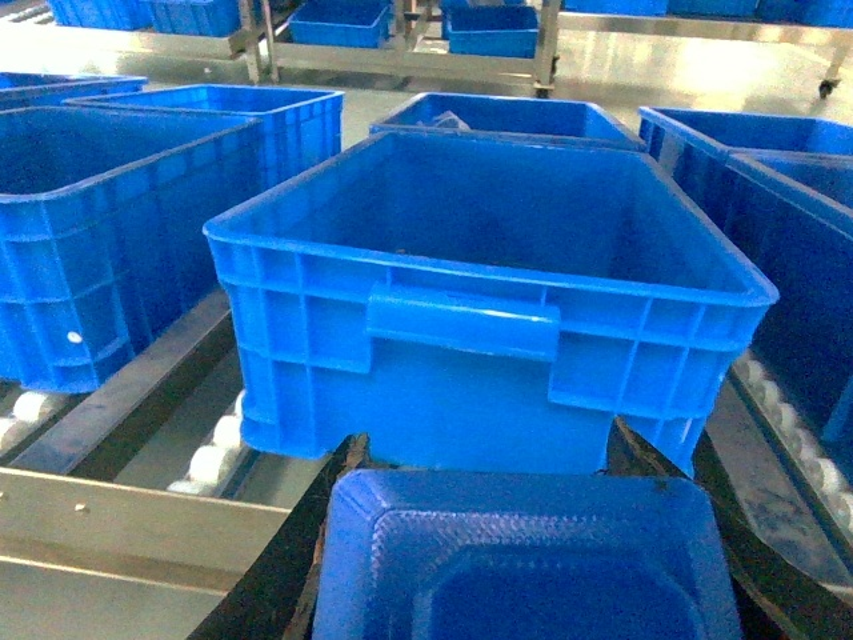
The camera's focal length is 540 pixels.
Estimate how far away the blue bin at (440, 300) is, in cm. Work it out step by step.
True size ≈ 29.3 cm
Edge pixels: (222, 284), (754, 325)
Size in pixels = sqrt((754 - 222)^2 + (325 - 284)^2) = 534 px
Depth = focal length * true size / size in pixels = 540 * 29.3 / 534 = 29.6 cm
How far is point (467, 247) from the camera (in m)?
0.695
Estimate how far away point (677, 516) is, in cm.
6.4
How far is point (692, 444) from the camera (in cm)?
31.2
